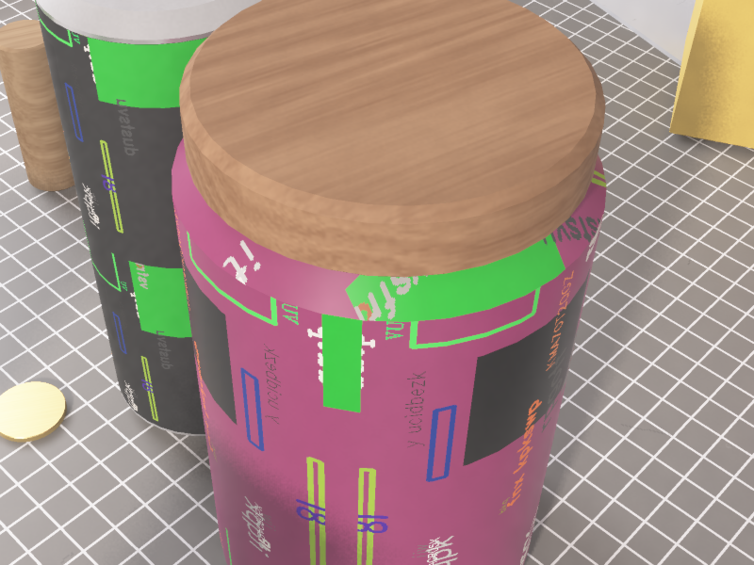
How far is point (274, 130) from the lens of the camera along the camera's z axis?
0.580ft

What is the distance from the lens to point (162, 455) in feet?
0.984

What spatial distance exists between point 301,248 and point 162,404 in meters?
0.135

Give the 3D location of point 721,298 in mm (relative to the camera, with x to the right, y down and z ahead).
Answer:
(112, 5, 350)

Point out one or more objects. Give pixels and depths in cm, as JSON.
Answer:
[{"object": "jar", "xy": [385, 272], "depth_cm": 17.1}, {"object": "coin", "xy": [31, 411], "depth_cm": 30.7}]

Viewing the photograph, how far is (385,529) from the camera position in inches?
8.49

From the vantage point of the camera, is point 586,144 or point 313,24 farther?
point 313,24

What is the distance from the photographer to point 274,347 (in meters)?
0.186

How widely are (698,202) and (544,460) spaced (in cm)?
18.2

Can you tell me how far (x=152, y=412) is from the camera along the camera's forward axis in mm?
298

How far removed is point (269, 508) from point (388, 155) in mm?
87

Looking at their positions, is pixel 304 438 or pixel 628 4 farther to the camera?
pixel 628 4

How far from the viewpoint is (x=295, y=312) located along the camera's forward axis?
0.177 m

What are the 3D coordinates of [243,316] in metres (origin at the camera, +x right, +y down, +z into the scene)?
(-0.023, 0.006, 0.186)

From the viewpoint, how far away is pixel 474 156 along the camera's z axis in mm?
173

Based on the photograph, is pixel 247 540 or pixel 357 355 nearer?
pixel 357 355

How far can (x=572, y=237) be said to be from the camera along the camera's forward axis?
7.33 inches

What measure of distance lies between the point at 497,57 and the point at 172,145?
0.076m
